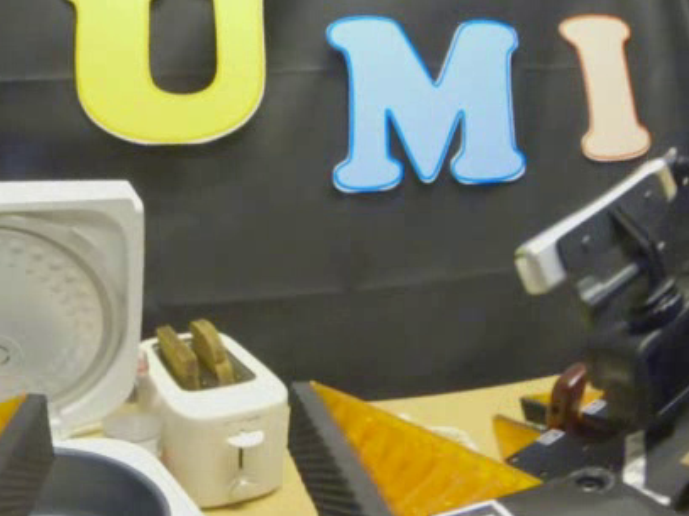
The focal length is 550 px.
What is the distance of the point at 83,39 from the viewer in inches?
28.09

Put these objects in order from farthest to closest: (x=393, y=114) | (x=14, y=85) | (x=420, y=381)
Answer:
(x=420, y=381) > (x=393, y=114) > (x=14, y=85)

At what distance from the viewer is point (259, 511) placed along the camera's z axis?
603 mm

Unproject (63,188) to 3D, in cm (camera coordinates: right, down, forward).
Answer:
(-20.9, -5.5, 36.2)

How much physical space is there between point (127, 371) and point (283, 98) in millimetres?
566

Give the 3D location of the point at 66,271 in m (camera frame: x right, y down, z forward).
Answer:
(-0.217, 0.018, 0.388)

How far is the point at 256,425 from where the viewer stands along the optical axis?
0.572 m

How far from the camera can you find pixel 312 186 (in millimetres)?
879

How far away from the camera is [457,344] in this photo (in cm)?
101.6

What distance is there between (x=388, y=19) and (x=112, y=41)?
477mm

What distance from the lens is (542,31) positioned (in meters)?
0.948

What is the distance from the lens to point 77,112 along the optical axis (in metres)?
0.740

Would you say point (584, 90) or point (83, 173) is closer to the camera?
point (83, 173)

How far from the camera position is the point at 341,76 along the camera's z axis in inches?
33.63

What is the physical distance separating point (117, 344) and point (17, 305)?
10.0 centimetres

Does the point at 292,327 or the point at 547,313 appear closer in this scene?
the point at 292,327

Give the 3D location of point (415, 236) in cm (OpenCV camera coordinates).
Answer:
(12.5, -3.9, 94.6)

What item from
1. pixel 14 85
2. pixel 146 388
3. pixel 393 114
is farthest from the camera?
pixel 393 114

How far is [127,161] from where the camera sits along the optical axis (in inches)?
30.86

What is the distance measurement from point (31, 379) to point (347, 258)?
591mm

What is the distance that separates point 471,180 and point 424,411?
0.455m

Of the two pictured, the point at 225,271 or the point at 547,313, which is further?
the point at 547,313

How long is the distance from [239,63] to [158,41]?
0.140 meters
